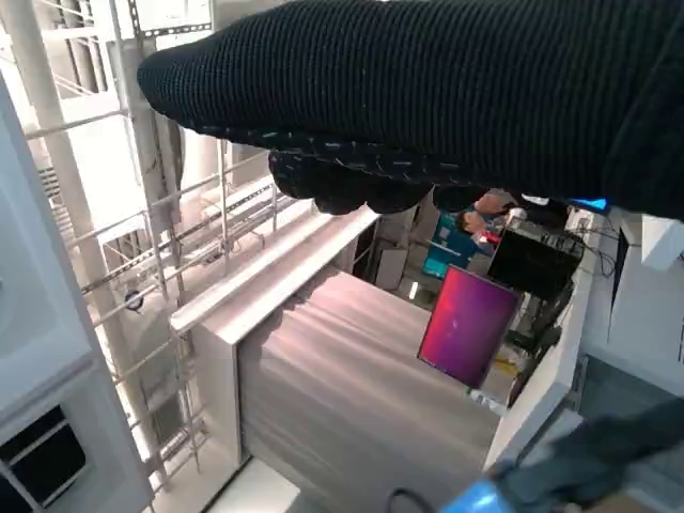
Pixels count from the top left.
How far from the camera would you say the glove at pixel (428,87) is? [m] 0.065
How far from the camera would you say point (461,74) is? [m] 0.063
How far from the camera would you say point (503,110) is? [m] 0.062
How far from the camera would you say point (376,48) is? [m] 0.066
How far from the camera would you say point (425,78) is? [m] 0.065
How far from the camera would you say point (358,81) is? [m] 0.068
